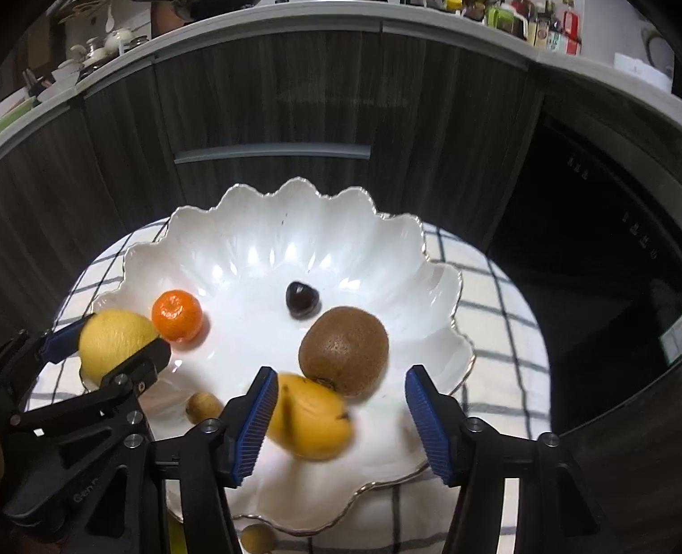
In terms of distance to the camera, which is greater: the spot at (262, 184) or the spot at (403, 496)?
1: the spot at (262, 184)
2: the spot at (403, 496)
1: the spot at (262, 184)
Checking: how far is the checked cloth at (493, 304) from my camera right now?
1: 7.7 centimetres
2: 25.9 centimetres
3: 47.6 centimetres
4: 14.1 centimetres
2: 25.9 centimetres
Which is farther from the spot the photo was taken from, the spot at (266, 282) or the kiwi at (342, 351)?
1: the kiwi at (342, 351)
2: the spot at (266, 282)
2: the spot at (266, 282)
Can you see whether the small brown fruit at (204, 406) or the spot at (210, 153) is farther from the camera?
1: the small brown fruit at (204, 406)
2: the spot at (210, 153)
2: the spot at (210, 153)
